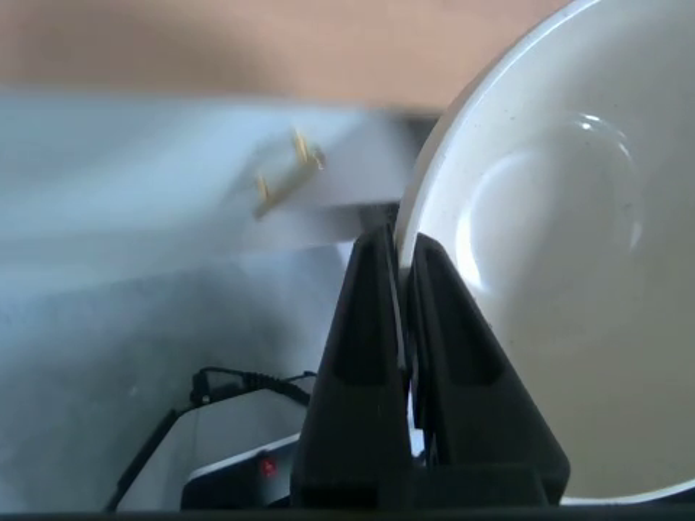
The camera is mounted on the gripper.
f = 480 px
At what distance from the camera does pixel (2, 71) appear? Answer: 176 millimetres.
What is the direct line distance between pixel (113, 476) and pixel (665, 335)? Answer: 906 millimetres.
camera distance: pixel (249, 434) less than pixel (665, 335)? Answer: No.
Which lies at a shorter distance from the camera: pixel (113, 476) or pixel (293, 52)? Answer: Pixel (293, 52).
